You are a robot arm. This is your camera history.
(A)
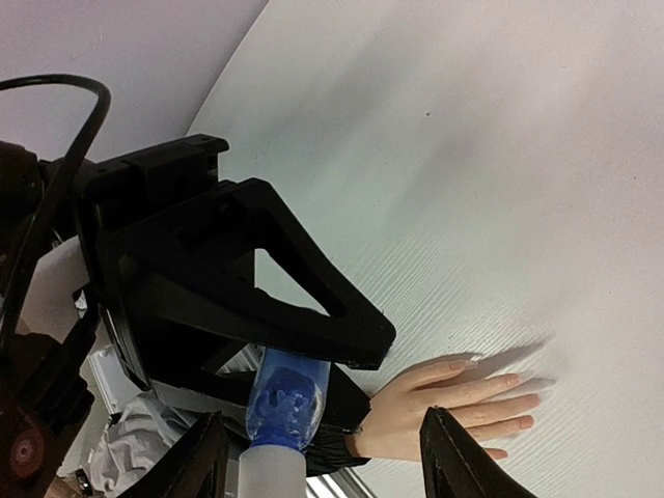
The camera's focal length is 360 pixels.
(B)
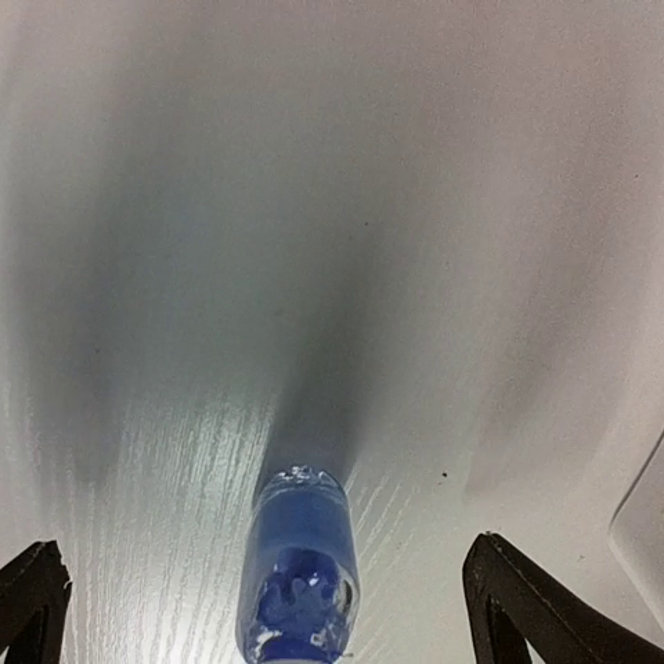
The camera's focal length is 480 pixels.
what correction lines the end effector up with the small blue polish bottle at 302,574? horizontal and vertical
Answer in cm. Right 0.6 cm, then up 2.2 cm
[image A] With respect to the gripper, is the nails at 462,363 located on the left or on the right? Right
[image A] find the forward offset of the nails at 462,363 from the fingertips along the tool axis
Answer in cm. 14.9 cm
